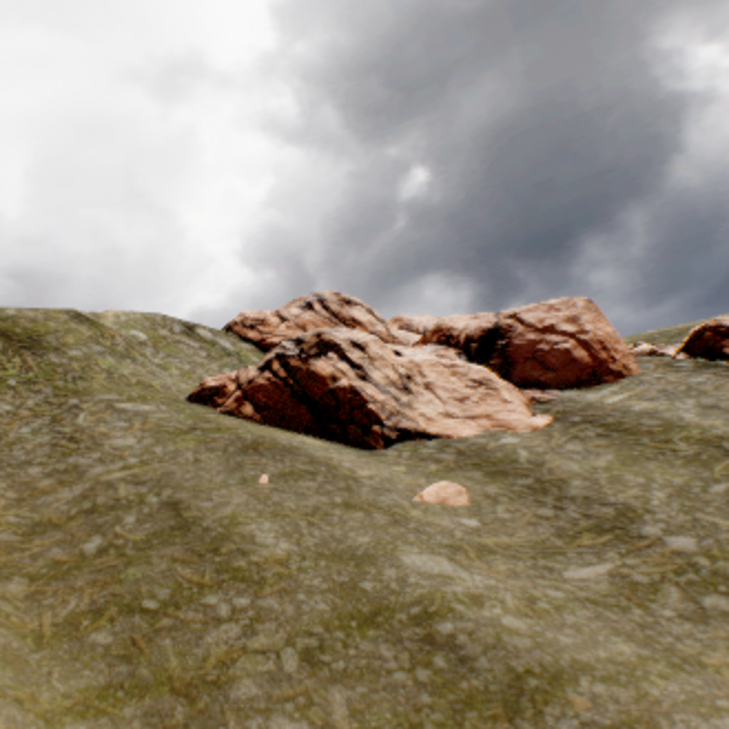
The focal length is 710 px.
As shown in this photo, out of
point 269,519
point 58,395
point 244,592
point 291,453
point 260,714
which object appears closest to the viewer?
point 260,714

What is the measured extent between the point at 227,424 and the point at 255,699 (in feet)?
62.8

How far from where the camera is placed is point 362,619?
18675 millimetres

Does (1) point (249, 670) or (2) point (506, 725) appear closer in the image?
(2) point (506, 725)

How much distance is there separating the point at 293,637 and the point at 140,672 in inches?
152

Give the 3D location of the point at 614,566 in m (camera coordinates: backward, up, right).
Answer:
(-23.38, -6.30, 7.57)

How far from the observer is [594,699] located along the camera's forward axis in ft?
53.8

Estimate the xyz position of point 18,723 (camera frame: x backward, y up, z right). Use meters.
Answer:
(-14.14, -7.63, -7.34)

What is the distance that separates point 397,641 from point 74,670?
315 inches

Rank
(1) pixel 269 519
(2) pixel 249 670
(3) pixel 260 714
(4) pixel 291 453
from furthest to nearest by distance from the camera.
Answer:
(4) pixel 291 453
(1) pixel 269 519
(2) pixel 249 670
(3) pixel 260 714

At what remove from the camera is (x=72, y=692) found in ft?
51.6

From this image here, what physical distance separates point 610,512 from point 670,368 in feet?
58.6

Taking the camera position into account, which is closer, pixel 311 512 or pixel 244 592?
pixel 244 592

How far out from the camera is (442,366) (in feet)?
132

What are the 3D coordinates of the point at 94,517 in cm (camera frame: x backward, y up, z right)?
(-2425, -551, -972)

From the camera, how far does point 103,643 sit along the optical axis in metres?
17.7

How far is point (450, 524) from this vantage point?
2568 cm

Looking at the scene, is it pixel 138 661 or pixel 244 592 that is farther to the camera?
pixel 244 592

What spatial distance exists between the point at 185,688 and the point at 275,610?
343 centimetres

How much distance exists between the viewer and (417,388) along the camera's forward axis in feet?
127

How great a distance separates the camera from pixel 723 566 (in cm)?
2295

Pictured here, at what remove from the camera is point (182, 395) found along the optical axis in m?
40.7

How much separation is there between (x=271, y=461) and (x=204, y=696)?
13.8 meters
